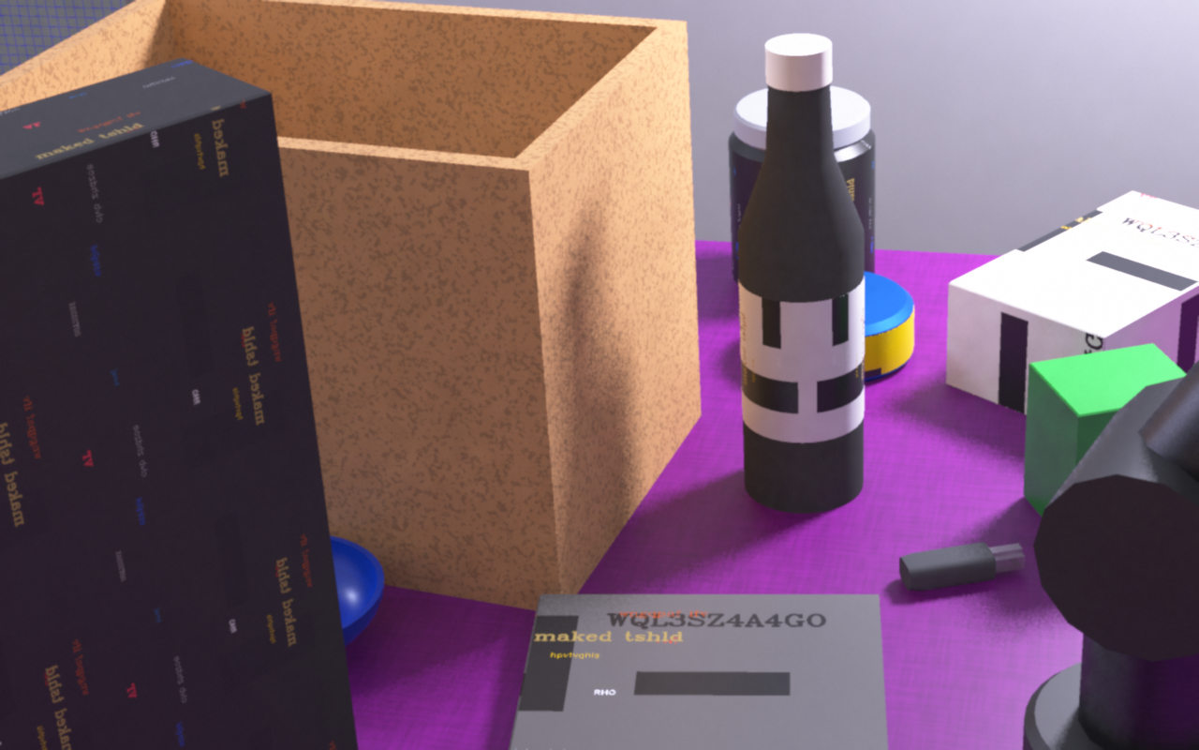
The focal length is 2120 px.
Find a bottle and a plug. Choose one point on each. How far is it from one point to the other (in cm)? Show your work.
Bottle: pixel (801, 298), depth ≈ 99.3 cm
Plug: pixel (958, 565), depth ≈ 97.5 cm
Gap in the image plane ≈ 14.2 cm
Depth gap = 99.3 - 97.5 = 1.8 cm
Straight-line distance = √(gap in the image plane² + depth gap²) = √(14.2² + 1.8²) = 14.3 cm
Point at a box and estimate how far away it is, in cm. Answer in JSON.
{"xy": [1078, 297], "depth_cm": 110.4}
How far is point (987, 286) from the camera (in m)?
1.123
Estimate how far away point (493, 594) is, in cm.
98.8
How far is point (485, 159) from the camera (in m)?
0.891
